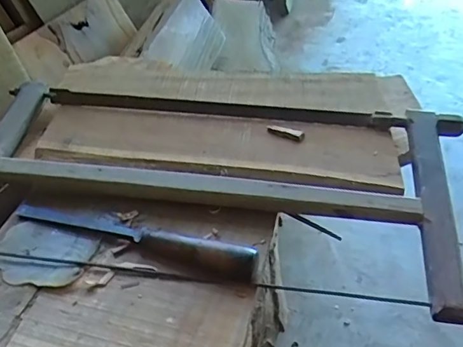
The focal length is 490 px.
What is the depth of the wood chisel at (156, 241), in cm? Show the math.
Edges: (16, 213), (257, 262)
True span ≈ 28.3 cm
Span in pixels = √((257 - 16)² + (262 - 213)²) = 246 px
Depth = focal length × true span / span in pixels = 490 × 28.3 / 246 = 56.4 cm
